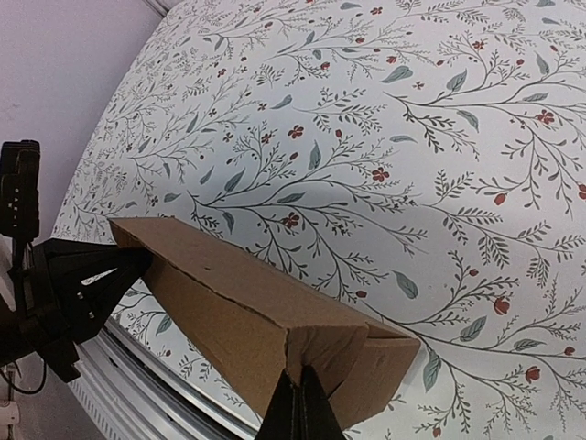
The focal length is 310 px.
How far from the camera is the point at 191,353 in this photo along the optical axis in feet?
0.927

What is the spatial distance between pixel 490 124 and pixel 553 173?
0.069 metres

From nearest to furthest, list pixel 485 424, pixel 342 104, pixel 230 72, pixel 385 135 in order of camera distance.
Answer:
pixel 485 424, pixel 385 135, pixel 342 104, pixel 230 72

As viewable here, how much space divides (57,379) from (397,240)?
586 mm

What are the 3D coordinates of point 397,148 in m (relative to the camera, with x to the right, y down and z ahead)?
(0.090, -0.061, 0.256)

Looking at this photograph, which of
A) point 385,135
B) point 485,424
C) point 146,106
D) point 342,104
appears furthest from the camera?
point 146,106

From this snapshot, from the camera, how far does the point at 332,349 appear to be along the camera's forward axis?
95 mm

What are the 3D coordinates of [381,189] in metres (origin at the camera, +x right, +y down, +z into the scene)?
(0.072, -0.024, 0.251)

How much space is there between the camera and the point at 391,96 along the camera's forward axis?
27.6 cm

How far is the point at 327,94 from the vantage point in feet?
1.022

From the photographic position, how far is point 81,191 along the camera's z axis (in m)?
0.532

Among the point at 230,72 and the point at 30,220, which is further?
the point at 230,72

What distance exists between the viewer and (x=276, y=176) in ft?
1.003

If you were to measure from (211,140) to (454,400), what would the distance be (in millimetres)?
367

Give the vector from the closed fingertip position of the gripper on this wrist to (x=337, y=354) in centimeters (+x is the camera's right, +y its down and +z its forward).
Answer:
(1.3, -0.7, 0.4)

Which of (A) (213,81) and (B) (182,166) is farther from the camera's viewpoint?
(A) (213,81)

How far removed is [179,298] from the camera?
0.191 meters

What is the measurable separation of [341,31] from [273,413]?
0.395 m

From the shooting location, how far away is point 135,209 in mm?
405

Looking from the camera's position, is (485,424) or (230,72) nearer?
(485,424)

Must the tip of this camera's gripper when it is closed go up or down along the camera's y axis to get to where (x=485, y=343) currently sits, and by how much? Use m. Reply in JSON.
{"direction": "down", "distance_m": 0.034}

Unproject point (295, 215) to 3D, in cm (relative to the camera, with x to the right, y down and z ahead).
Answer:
(0.1, -0.2, 28.1)

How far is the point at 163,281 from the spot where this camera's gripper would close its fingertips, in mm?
143

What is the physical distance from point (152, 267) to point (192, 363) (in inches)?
4.99

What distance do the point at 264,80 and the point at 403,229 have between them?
10.18 inches

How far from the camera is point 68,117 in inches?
22.76

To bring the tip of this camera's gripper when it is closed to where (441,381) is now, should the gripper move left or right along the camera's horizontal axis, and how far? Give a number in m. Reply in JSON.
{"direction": "right", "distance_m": 0.102}
